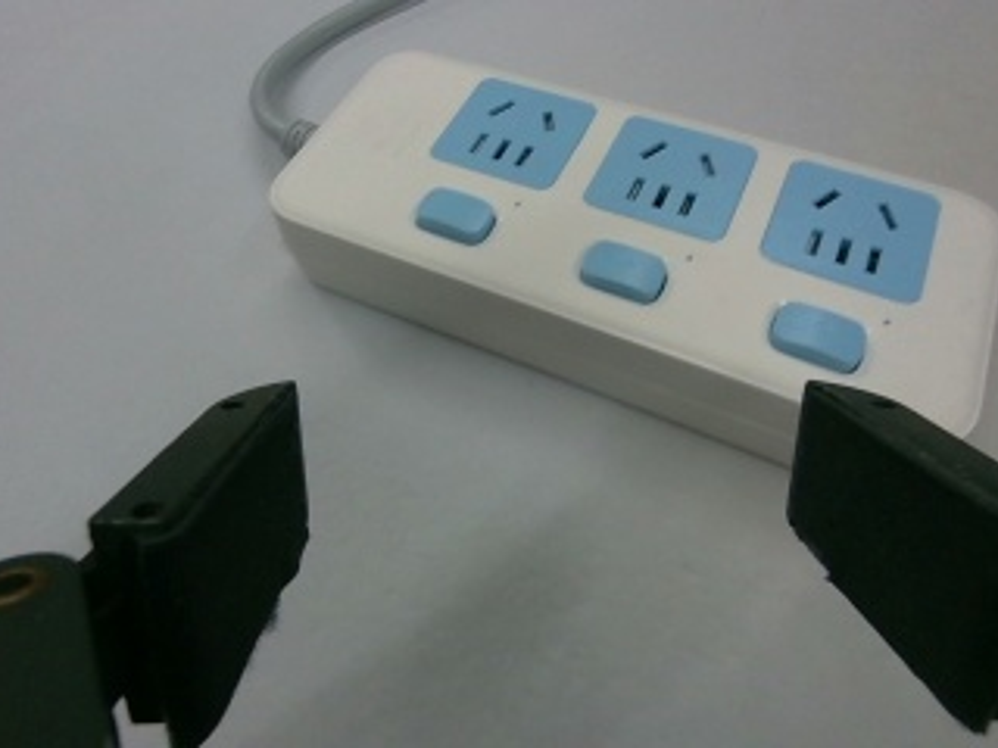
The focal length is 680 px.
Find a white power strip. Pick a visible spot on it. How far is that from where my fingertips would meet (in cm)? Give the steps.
Where the fingertips would meet: at (557, 413), depth ≈ 11.2 cm
White power strip: at (647, 235), depth ≈ 15.4 cm
Forward = object depth - fingertip depth = 15.4 - 11.2 = 4.2 cm
Right of the fingertips ≈ 2.4 cm
Down from the fingertips ≈ -3.8 cm
Total distance = √(forward² + right² + down²) = √(4.2² + 2.4² + (-3.8)²) = 6.2 cm
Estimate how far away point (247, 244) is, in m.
0.198
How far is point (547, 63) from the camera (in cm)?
23.3
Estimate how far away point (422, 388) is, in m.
0.170
